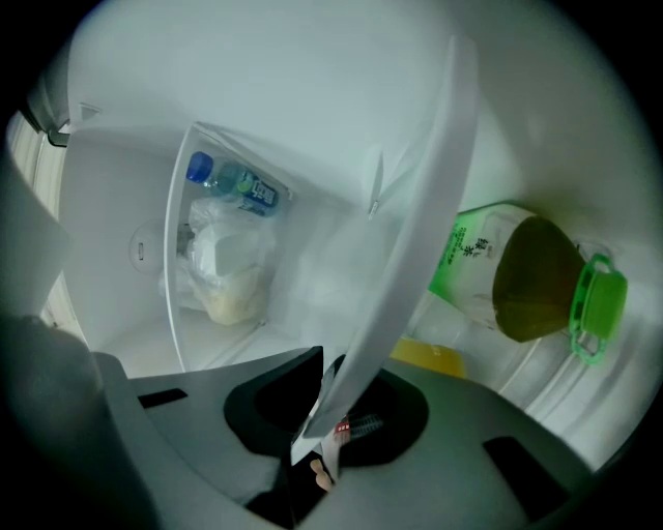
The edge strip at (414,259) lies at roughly 0.05 metres from the camera.
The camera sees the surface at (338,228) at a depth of 0.36 metres.
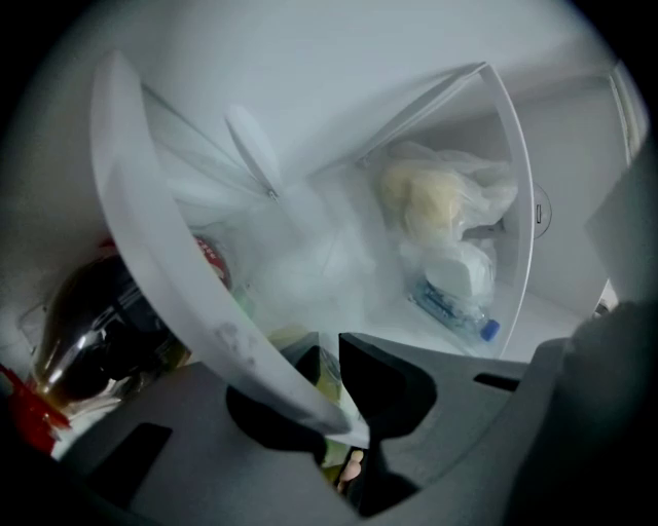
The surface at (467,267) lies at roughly 0.18 metres from the camera.
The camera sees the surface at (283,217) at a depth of 0.29 metres.
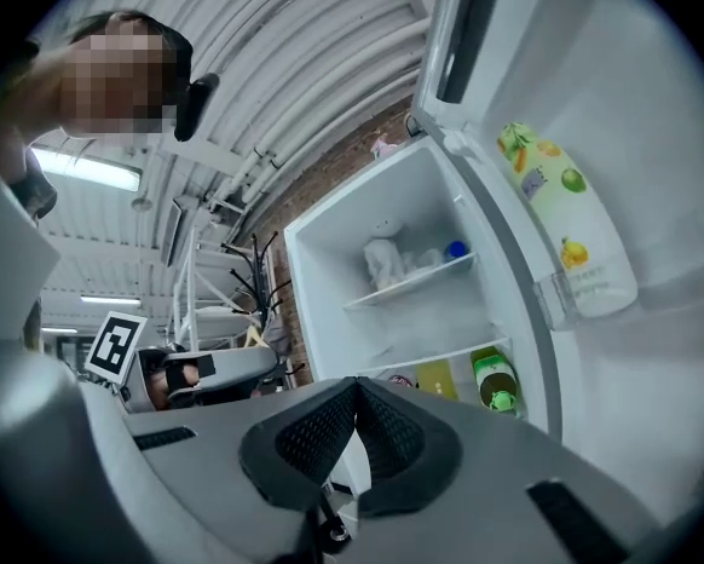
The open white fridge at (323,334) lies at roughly 0.46 metres from the camera.
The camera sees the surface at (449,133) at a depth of 0.17 metres.
